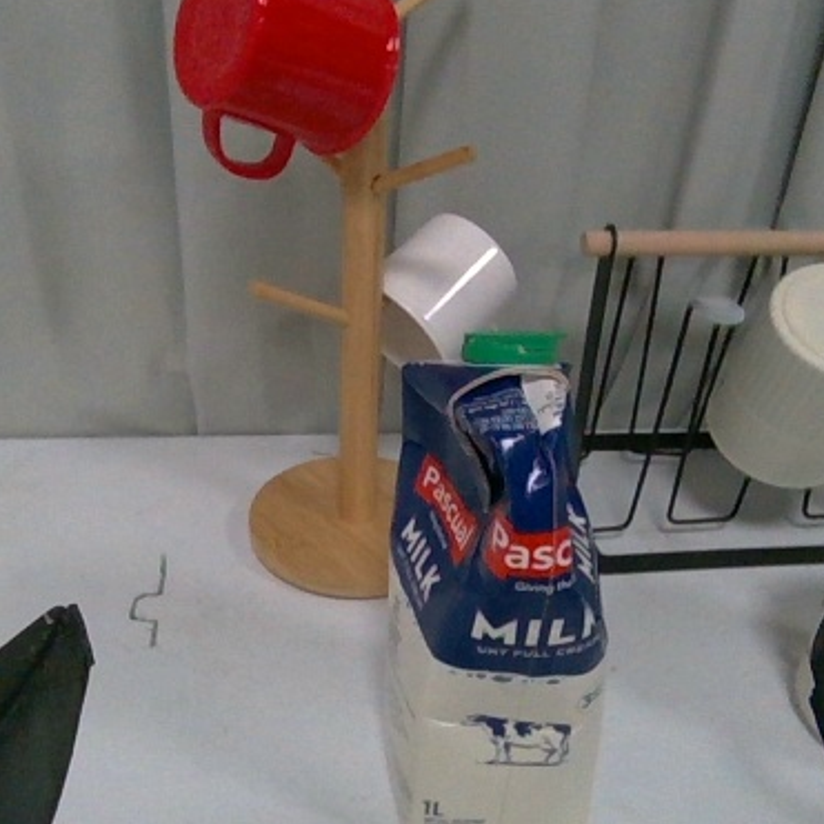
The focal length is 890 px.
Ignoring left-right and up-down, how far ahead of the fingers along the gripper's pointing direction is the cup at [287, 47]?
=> 0.285 metres along the approach axis.
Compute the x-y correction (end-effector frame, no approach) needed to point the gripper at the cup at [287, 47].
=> 0.033 metres to the left and 0.027 metres up, roughly.
